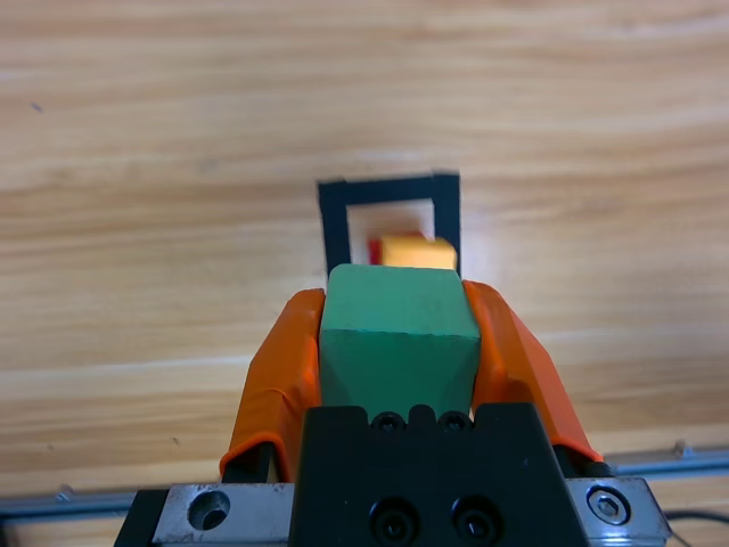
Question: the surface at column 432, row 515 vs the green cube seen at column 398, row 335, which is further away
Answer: Farther: the green cube seen at column 398, row 335

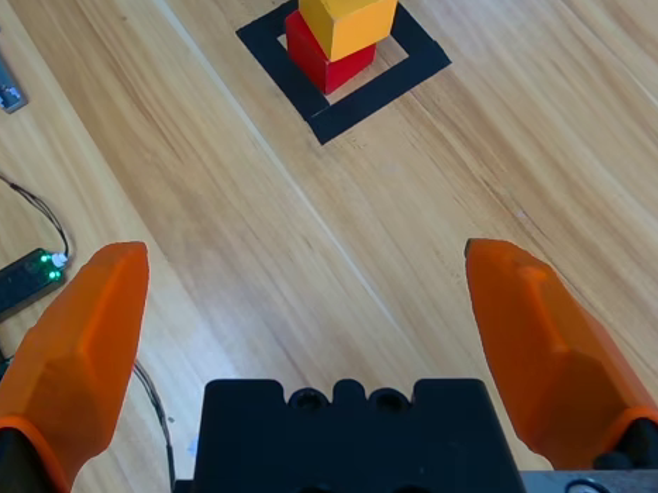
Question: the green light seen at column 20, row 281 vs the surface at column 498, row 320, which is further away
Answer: Farther: the green light seen at column 20, row 281

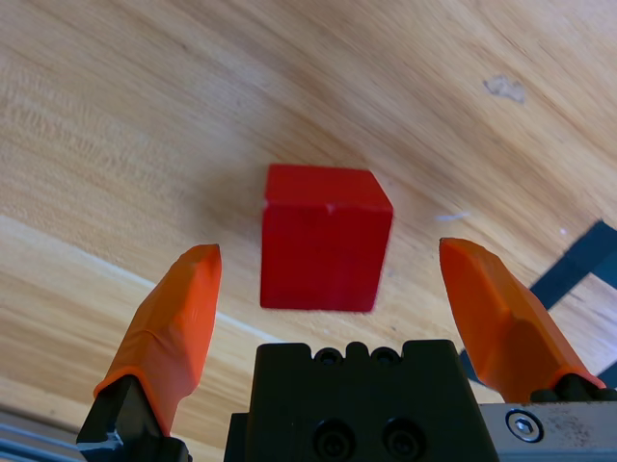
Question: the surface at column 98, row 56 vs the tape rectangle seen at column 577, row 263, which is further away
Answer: Farther: the tape rectangle seen at column 577, row 263

